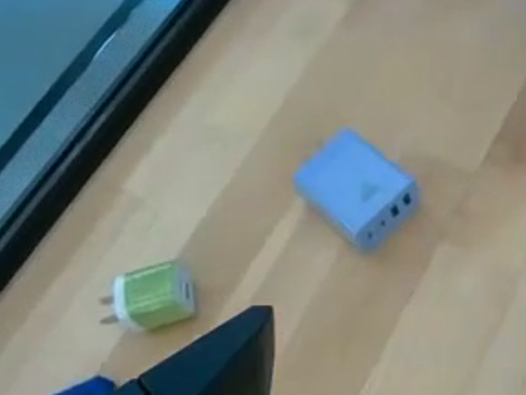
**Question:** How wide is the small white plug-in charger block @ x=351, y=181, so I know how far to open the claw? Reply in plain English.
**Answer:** Around 61 mm across.

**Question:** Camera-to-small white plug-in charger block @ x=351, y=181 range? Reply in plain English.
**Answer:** Roughly 322 mm.

